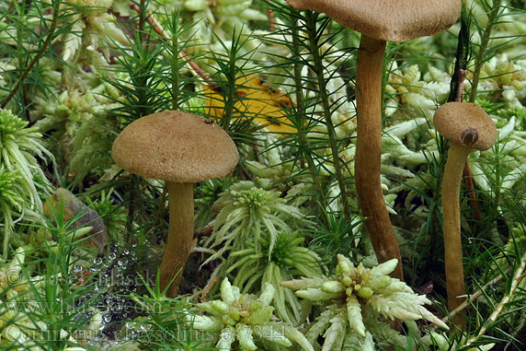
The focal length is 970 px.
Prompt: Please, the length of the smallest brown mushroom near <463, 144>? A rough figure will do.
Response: 2 inches

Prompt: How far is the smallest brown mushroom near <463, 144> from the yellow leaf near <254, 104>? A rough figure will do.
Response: 3 inches

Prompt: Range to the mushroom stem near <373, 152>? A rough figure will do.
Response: 9 inches

